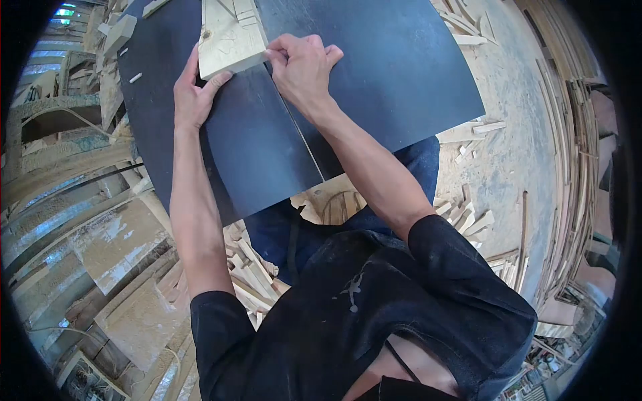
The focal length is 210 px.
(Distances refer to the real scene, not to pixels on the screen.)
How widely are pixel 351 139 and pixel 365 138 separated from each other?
23 millimetres

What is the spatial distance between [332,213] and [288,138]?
25.36 inches

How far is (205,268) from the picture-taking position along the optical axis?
235 mm

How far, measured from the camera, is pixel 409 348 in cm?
14.3

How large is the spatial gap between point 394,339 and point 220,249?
26.4cm

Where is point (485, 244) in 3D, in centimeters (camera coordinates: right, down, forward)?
(128.6, 33.0, 112.5)

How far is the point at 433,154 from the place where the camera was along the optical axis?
472mm

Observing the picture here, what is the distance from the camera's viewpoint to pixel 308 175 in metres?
0.34

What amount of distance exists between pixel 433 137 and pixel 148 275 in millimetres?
1580

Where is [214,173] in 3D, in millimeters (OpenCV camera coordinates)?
(-182, -48, 342)

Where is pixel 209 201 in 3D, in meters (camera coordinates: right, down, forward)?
(-0.161, 0.001, 0.286)

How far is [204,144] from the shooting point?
328 millimetres

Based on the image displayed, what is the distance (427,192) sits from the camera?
0.48m

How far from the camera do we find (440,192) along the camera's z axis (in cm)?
104.6

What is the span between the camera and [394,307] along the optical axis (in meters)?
0.18

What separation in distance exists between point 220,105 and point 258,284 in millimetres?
1101

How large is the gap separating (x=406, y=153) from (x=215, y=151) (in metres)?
0.45

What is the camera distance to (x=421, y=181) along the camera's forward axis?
0.48 metres
